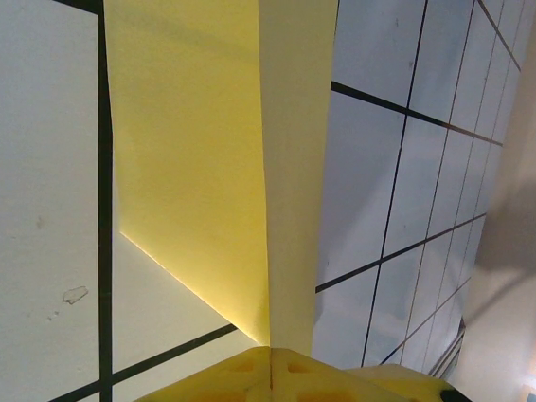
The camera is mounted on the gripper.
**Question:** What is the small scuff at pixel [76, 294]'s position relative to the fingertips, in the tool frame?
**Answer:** left by 5.0 cm, then up by 1.4 cm, then forward by 1.1 cm

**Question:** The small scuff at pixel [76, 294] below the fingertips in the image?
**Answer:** no

